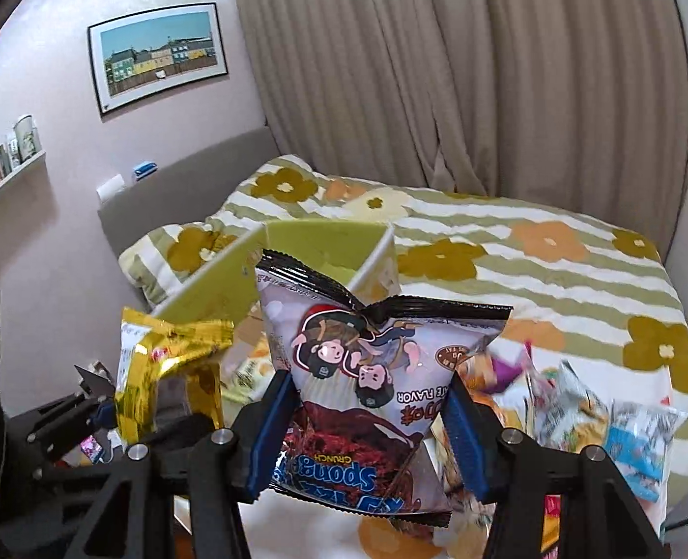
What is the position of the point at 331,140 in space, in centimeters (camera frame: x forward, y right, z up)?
(143.1, -6.9, 71.3)

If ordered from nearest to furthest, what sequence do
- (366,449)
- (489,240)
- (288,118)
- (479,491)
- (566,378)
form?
(479,491) → (366,449) → (566,378) → (489,240) → (288,118)

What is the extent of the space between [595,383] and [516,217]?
0.802m

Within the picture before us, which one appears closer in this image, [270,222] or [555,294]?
[270,222]

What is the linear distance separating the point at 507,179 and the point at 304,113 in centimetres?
102.7

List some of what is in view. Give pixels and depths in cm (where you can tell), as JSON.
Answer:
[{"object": "flowered cloth", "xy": [536, 270], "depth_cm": 70.4}, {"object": "purple chocolate sponge-crunch bag", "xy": [359, 398], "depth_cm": 9.7}, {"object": "wall shelf", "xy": [10, 177]}, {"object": "green bin", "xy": [315, 246], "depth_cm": 48.9}]

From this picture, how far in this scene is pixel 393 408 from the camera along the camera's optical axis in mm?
95

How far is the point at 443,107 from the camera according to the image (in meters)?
1.019

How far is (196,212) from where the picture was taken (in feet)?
4.012

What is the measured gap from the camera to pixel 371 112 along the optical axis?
125.2 centimetres

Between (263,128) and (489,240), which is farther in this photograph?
(263,128)

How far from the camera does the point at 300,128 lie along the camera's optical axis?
1449 millimetres

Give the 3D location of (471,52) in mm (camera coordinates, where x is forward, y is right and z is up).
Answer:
(859, 472, 909)

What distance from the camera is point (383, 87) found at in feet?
3.740

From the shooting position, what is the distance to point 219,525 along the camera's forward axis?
1.70 inches

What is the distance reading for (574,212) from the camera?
3.205 ft

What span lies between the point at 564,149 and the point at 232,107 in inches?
61.14

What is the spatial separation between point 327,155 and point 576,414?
153.7 centimetres
